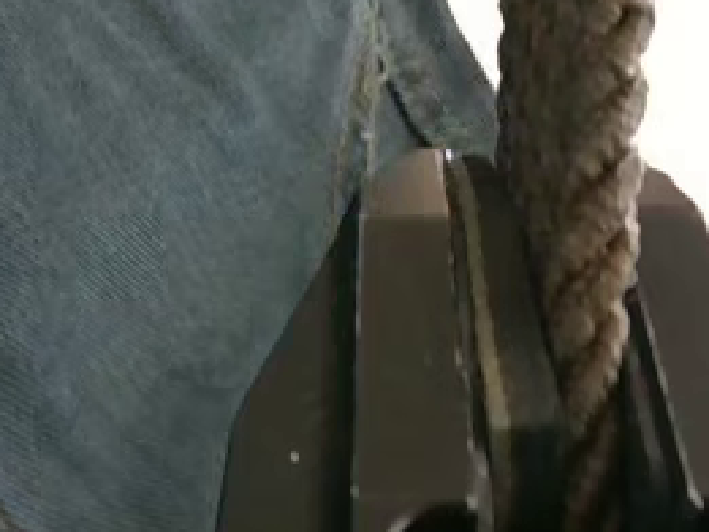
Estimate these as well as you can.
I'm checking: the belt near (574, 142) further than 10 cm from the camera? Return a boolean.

False

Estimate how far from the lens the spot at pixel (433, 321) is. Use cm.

6.5

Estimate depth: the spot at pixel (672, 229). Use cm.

7.1

